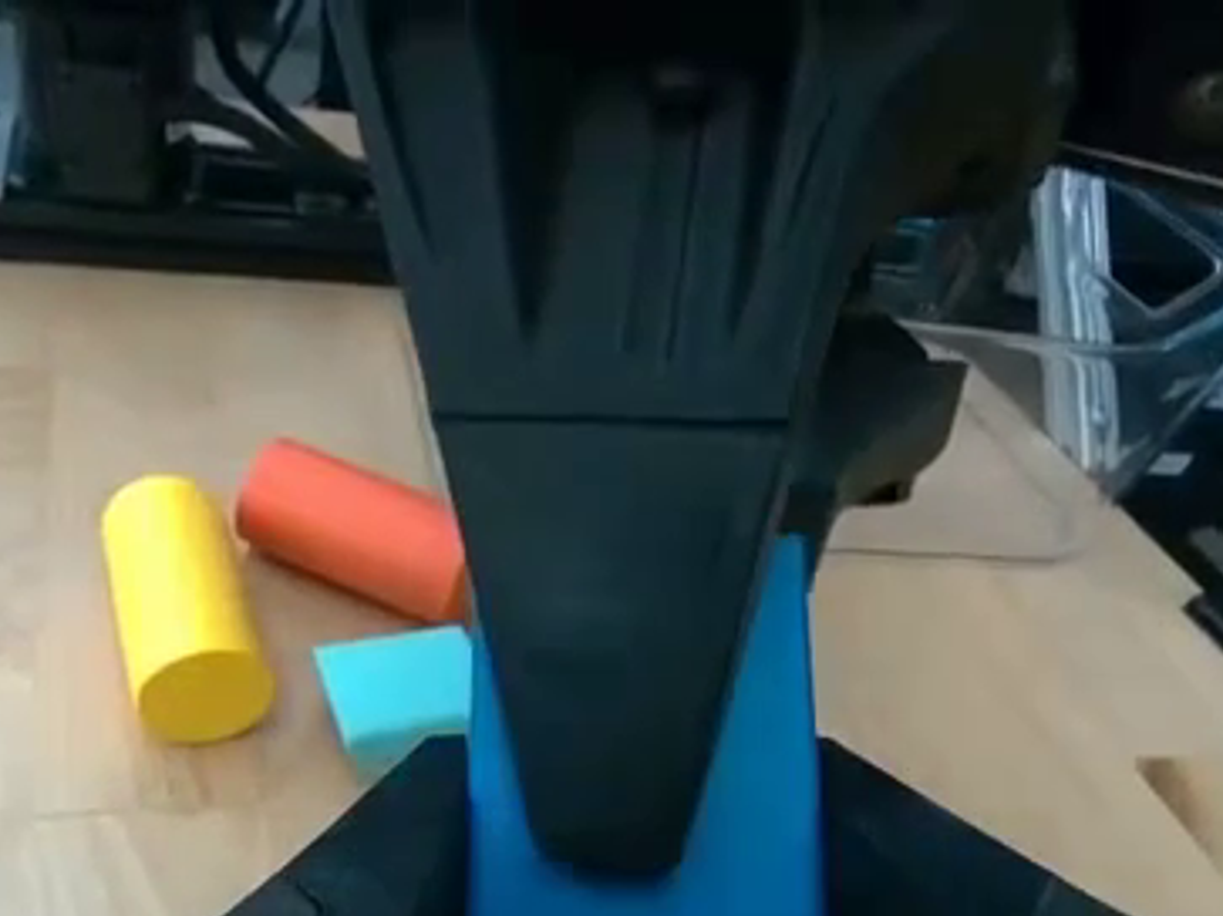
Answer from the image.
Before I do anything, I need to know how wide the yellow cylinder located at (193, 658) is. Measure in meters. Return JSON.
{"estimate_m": 0.027}
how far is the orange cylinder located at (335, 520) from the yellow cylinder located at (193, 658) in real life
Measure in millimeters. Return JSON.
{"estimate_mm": 60}
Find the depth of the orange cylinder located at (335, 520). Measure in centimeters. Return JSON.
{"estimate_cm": 27.0}
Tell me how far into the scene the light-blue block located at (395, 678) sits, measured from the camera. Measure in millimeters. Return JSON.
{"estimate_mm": 242}
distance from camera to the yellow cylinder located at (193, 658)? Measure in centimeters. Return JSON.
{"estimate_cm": 22.3}
